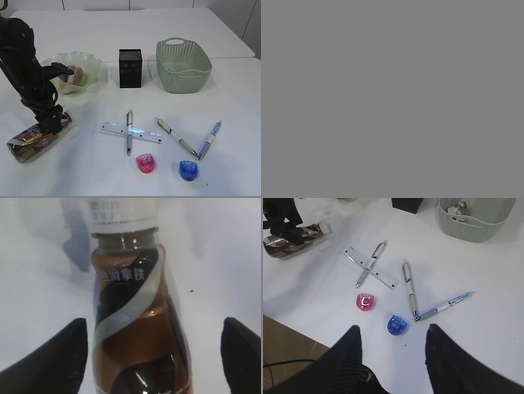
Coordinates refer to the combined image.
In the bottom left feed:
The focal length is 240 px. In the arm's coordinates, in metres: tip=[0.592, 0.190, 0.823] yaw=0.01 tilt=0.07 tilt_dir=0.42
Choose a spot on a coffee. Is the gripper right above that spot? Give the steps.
Coffee: at (135, 324)
Where the gripper would land: (155, 335)
Error right in the picture ≈ -0.009 m
Error up in the picture ≈ 0.006 m
Picture right, in the arm's axes = (cos(yaw), sin(yaw)) = (cos(0.01), sin(0.01)) = (1.000, 0.010)
Picture up, in the arm's axes = (-sin(yaw), cos(yaw)) = (-0.010, 1.000)
Move = error right × picture right + error up × picture up = -0.009 × (1.000, 0.010) + 0.006 × (-0.010, 1.000) = (-0.009, 0.006) m
Target = tip + move = (0.592, 0.190) + (-0.009, 0.006) = (0.583, 0.196) m
Length of the move = √((-0.009)² + 0.006²) = 0.011 m
Lined up (within 0.02 m)? 0.011 < 0.02, so yes
